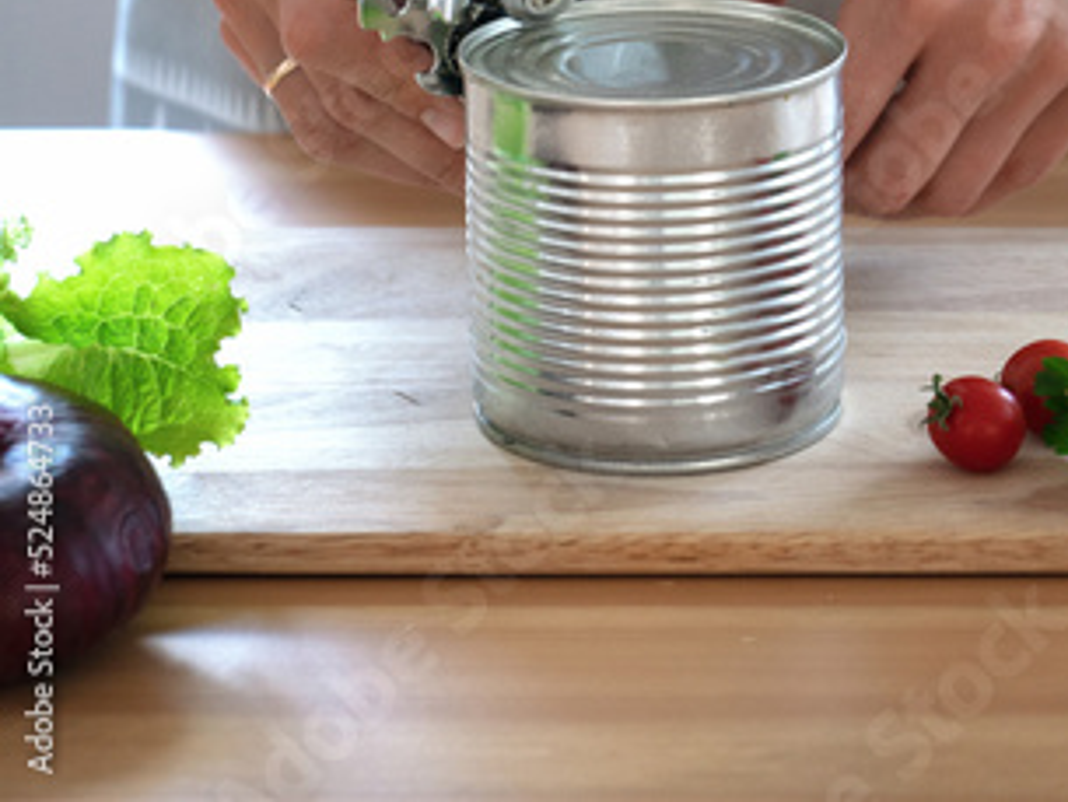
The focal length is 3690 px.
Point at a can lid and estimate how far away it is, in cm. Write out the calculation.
Pixel: (656, 54)
Edges: (460, 57), (845, 47)
Size in pixels = √((845 − 460)² + (57 − 47)²) = 385 px
Physical size ≈ 9.1 cm
Depth = focal length × physical size ÷ size in pixels = 3690 × 9.1 ÷ 385 = 87.2 cm
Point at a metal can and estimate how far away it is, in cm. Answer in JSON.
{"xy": [656, 232], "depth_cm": 82.5}
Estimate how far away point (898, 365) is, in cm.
91.6
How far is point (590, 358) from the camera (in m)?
0.841
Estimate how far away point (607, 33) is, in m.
0.885
